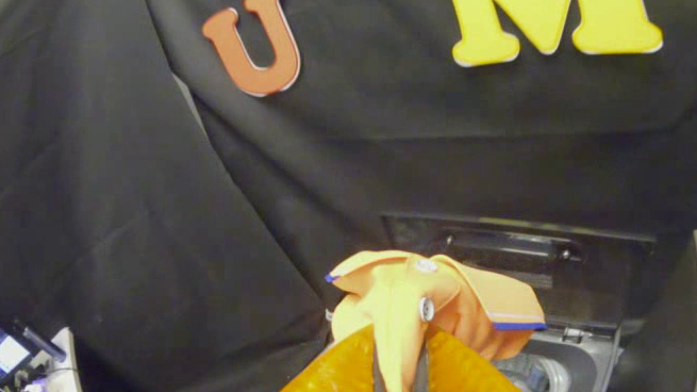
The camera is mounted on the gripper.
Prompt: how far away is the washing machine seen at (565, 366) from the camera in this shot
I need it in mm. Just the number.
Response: 362

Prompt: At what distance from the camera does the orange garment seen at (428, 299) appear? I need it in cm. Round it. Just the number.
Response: 14

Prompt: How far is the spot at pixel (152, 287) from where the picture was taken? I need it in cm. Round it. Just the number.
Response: 92

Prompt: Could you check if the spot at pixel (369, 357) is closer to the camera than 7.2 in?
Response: yes

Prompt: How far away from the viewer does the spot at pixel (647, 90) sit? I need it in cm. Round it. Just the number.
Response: 38

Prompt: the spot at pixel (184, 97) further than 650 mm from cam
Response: yes

